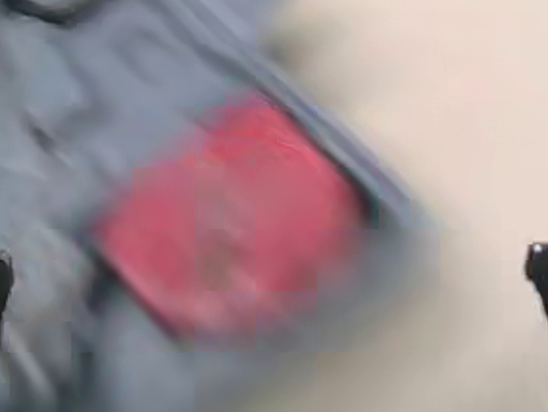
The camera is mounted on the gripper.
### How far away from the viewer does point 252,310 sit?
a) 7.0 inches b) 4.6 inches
a

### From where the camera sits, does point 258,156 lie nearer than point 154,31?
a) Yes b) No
a

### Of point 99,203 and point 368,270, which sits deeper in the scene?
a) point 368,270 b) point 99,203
b

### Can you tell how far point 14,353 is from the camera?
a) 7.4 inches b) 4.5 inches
a

